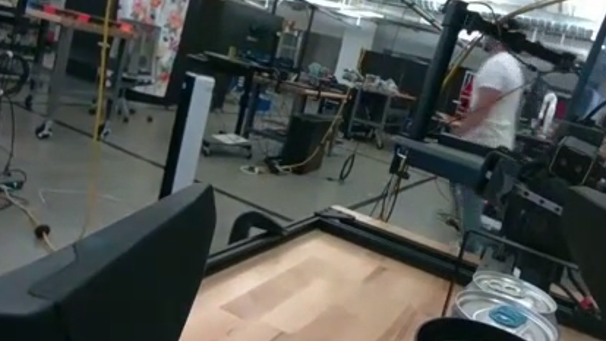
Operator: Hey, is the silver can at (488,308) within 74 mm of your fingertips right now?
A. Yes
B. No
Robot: B
